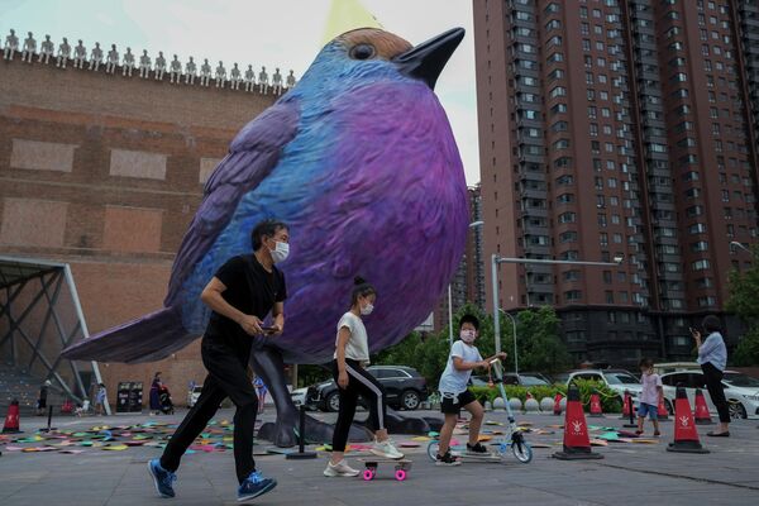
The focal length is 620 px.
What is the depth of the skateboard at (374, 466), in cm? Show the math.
Edge pixels: (362, 469), (410, 469)
True size: about 34.0 cm
Apparent size = 410 - 362 = 48 px
Depth = focal length * true size / apparent size = 620 * 34.0 / 48 = 439.2 cm
